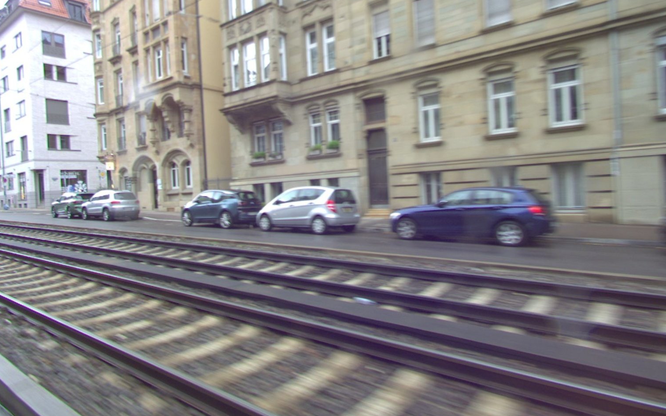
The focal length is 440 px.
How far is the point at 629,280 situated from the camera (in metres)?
6.00

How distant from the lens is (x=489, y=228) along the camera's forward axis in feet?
36.4

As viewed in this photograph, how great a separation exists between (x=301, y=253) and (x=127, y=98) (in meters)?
26.6

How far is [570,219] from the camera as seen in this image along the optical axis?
1408 cm

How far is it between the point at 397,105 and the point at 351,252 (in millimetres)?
10257

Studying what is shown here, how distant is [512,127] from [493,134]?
649mm

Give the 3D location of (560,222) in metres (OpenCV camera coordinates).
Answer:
(5.43, 0.34, 10.93)

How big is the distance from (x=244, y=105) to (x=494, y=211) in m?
14.0

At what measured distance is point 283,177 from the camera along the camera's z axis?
845 inches

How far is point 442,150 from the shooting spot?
1655 cm

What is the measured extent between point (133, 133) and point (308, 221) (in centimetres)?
2118

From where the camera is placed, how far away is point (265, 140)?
22.0 metres

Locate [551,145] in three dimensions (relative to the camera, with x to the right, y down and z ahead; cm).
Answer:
(691, -195, 1434)

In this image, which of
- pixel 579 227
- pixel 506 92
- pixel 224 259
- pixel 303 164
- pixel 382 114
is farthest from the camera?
pixel 303 164

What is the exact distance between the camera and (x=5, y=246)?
1207 centimetres

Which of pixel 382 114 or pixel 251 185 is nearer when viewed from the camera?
pixel 382 114

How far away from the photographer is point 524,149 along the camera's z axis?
14.8 metres

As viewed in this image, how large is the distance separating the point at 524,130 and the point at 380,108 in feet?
23.4

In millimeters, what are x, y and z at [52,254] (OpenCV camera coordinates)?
(-6623, 1079, 10028)

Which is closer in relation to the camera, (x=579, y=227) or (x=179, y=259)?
(x=179, y=259)

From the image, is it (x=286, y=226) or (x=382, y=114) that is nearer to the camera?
(x=286, y=226)

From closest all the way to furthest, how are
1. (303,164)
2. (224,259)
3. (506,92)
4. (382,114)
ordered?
(224,259), (506,92), (382,114), (303,164)

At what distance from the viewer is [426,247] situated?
11.0 meters
